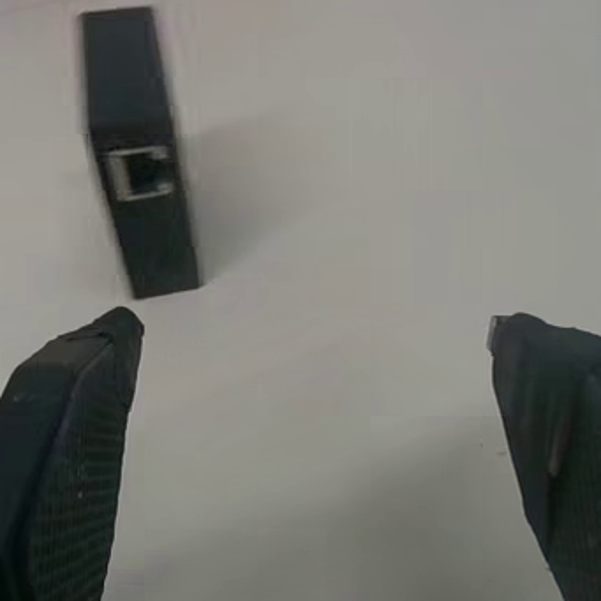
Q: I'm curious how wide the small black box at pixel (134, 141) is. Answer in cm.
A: Somewhere near 1.7 cm.
